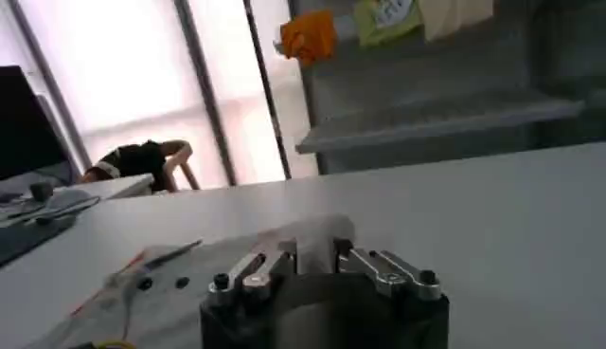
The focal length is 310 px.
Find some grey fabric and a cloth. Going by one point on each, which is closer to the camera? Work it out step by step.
Grey fabric: at (163, 308), depth ≈ 32.0 cm
Cloth: at (308, 33), depth ≈ 102.3 cm
Compare the depths: 32.0 < 102.3
Closer: grey fabric
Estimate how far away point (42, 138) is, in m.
1.034
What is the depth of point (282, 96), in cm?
173.6
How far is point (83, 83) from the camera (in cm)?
213.9
